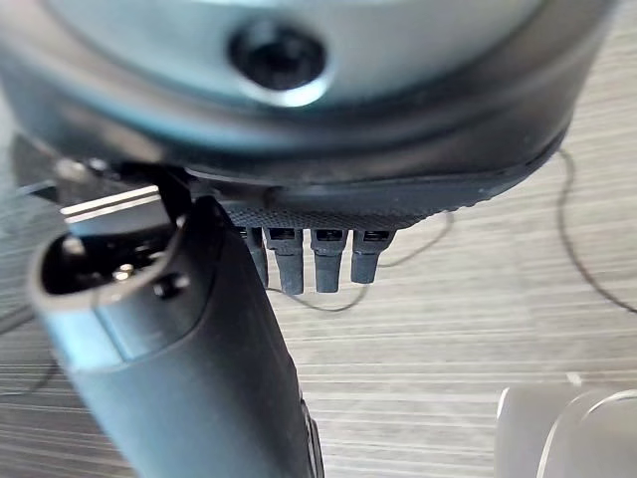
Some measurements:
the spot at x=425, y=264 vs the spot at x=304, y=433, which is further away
It would be the spot at x=425, y=264.
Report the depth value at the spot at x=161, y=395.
About 52 mm.
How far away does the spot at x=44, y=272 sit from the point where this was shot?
About 51 mm from the camera.
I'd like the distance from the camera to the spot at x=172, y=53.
Somewhere near 43 mm.
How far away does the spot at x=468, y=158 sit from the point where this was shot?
61 mm or so.
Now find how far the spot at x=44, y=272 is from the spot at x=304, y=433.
I'd say 69 mm.
